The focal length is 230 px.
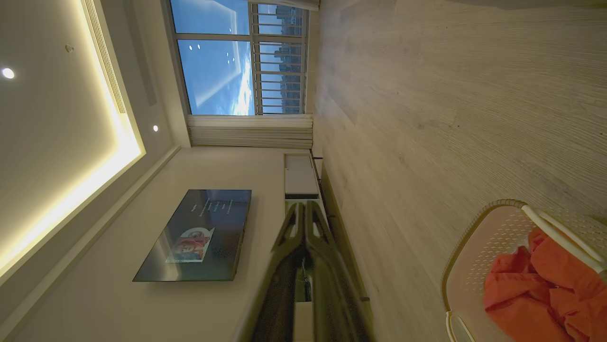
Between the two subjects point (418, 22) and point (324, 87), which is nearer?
point (418, 22)

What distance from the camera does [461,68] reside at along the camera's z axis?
646 millimetres

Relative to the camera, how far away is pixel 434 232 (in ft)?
2.589

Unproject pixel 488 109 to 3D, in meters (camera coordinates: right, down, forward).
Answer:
(0.454, -0.147, 0.563)

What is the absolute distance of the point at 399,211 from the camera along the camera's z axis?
40.69 inches

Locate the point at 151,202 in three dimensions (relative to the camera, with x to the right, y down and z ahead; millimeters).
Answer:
(-1638, 354, 2540)

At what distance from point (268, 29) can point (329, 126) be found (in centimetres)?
223.6

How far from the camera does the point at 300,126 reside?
3.773 meters

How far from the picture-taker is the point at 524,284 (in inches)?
14.50

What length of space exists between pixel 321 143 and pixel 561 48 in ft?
8.799

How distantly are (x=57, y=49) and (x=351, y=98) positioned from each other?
3116mm

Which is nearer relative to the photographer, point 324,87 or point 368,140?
point 368,140

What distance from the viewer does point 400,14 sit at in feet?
3.247

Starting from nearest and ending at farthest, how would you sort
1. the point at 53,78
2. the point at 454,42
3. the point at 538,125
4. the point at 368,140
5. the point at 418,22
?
the point at 538,125 < the point at 454,42 < the point at 418,22 < the point at 368,140 < the point at 53,78

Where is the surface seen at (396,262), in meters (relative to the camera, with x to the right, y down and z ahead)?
(0.424, 0.418, 1.056)

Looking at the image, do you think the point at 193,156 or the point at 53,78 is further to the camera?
the point at 193,156

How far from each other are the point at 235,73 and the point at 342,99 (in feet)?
8.677

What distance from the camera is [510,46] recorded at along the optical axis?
1.619 ft

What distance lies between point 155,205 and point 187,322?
1494 millimetres

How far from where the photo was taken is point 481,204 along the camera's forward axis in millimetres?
592

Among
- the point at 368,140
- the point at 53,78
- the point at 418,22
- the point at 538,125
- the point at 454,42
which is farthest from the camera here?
the point at 53,78

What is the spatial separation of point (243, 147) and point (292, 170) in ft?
5.572

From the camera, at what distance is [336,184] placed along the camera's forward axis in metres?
2.187
